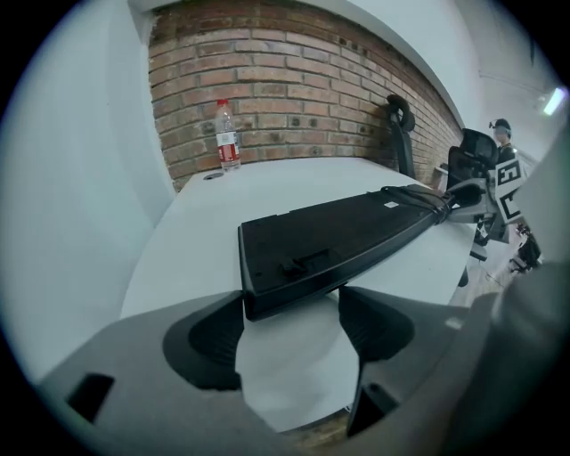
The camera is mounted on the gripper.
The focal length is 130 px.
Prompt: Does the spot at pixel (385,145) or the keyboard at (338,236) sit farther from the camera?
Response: spot at pixel (385,145)

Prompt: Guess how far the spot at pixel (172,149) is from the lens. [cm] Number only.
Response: 34.8

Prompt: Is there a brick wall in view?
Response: Yes, there is.

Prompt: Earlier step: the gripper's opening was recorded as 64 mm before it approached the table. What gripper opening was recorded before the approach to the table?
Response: The recorded gripper opening was 64 mm.

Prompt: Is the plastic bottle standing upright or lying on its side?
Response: Standing upright

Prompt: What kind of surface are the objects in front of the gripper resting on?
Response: A white tabletop

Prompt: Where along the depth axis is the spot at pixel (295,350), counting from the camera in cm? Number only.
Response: 7.5

